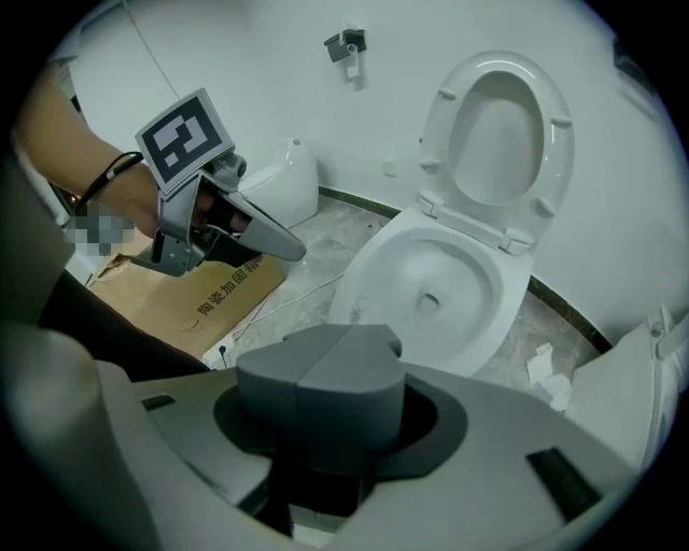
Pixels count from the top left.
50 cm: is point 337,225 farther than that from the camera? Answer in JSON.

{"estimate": true}

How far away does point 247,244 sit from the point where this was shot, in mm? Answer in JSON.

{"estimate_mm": 138}

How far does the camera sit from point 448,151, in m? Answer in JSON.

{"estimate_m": 0.285}

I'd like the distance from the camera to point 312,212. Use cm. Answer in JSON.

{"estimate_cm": 126.6}

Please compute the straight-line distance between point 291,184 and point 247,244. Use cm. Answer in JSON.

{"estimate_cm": 108.0}

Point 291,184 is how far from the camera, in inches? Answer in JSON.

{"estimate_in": 39.4}

